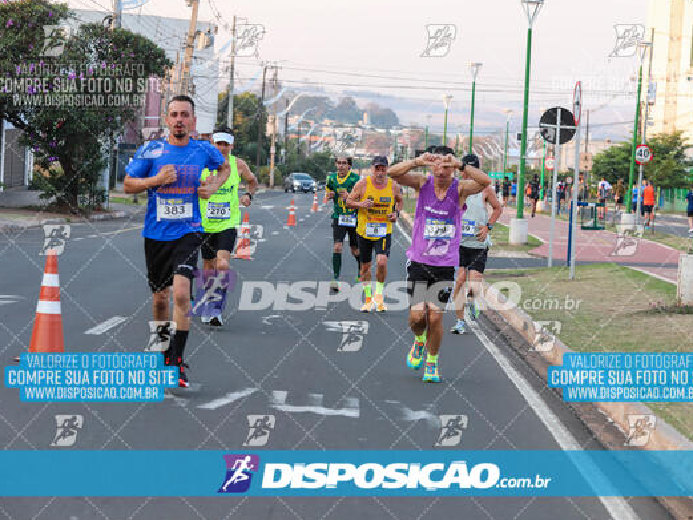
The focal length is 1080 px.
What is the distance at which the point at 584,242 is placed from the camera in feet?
99.7

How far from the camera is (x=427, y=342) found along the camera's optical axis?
29.4 ft

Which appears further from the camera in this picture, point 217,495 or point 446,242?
point 446,242

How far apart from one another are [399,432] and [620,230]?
3072 centimetres

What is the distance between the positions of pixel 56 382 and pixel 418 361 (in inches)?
123

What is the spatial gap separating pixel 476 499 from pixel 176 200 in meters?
3.42

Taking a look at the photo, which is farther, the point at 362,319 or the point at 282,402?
the point at 362,319

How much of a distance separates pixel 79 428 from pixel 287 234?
2245 centimetres

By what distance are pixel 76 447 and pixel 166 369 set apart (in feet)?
5.97

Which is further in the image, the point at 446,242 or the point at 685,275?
the point at 685,275

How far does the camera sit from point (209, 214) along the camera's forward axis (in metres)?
11.6

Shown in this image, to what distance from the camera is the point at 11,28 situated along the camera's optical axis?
3273 centimetres

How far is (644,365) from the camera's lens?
31.3 ft

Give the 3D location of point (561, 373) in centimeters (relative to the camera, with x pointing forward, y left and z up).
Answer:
(944, -189, -99)

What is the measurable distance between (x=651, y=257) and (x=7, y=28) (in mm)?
20088

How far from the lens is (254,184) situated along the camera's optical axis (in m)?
11.7

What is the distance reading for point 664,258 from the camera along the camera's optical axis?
80.9 ft

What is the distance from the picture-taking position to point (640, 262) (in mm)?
23156

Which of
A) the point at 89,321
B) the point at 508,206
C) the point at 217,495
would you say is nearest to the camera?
the point at 217,495

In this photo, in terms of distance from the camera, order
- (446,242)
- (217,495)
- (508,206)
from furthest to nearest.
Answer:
(508,206) > (446,242) > (217,495)

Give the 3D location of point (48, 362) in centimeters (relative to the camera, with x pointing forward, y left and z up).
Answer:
(828, 227, -78)

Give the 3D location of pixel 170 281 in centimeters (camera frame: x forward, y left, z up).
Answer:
(807, 131, -16)

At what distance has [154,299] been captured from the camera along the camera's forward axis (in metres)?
8.19
